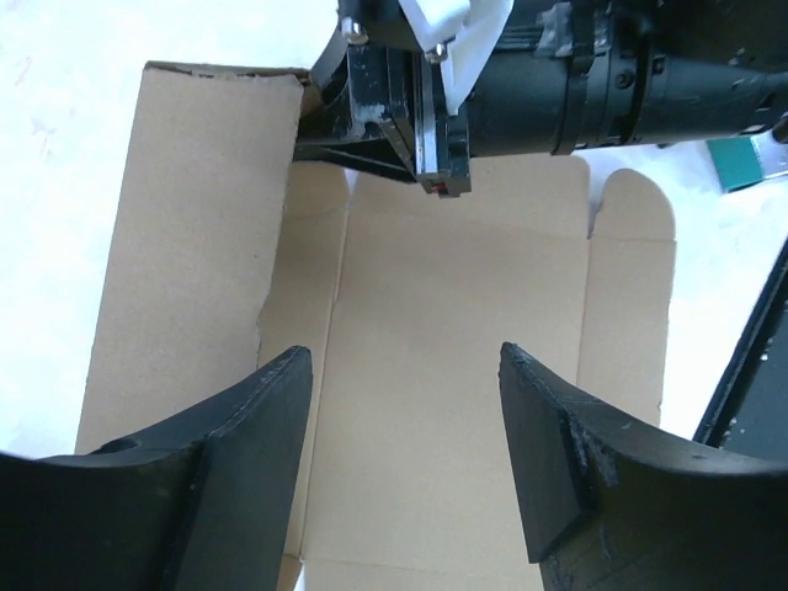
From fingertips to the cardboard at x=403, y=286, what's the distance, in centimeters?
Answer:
I'd put it at 21.0 cm.
